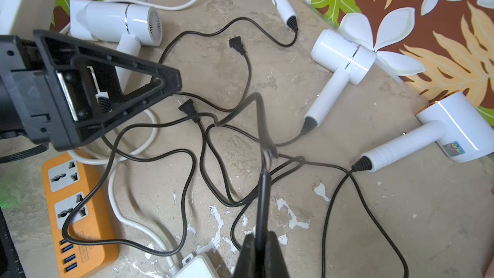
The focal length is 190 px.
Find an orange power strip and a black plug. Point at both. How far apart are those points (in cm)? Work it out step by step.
Orange power strip: pixel (71, 179), depth ≈ 26.7 cm
Black plug: pixel (188, 108), depth ≈ 34.8 cm
Offset across the image ≈ 16.7 cm
Depth offset = 34.8 - 26.7 = 8.1 cm
Distance = sqrt(offset across the image^2 + depth offset^2) = sqrt(16.7^2 + 8.1^2) = 18.6 cm
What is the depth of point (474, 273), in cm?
30.4
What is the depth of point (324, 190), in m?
0.331
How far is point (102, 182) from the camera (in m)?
0.273
